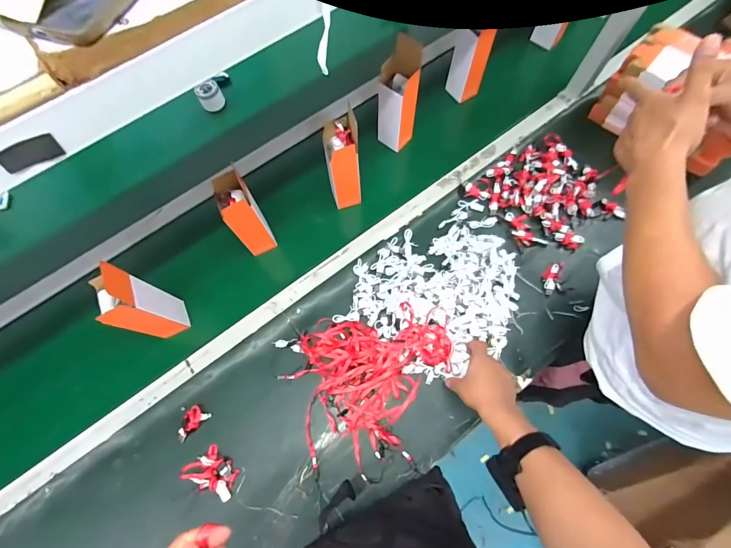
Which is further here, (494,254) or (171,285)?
(171,285)

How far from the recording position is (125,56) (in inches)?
9.63

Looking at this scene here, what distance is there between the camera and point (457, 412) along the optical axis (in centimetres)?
65.0

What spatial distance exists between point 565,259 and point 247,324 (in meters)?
0.69

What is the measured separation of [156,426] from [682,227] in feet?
2.80

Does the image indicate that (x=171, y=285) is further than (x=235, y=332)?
Yes

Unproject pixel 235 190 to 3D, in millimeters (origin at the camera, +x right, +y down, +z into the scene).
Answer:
(-237, -152, 631)

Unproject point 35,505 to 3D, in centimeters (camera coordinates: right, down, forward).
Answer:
(-58.8, 41.3, 61.9)

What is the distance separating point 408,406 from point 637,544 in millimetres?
368

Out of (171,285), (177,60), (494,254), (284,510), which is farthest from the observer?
(171,285)

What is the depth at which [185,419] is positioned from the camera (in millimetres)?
650

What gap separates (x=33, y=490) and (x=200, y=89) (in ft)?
2.94

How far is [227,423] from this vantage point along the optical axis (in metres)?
0.67

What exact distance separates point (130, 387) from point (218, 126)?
0.68 metres

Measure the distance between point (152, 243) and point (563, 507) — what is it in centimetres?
88.8

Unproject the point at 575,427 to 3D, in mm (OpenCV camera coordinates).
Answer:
(760, 557, 1257)

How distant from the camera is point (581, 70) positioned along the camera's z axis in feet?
2.71

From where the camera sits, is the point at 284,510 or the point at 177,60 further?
the point at 284,510

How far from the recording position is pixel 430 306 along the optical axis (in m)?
0.67

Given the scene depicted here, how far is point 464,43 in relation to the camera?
30.55 inches

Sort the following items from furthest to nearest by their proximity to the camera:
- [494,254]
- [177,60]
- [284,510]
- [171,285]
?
[171,285], [494,254], [284,510], [177,60]

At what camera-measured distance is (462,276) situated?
2.226 ft

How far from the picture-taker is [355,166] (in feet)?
2.18
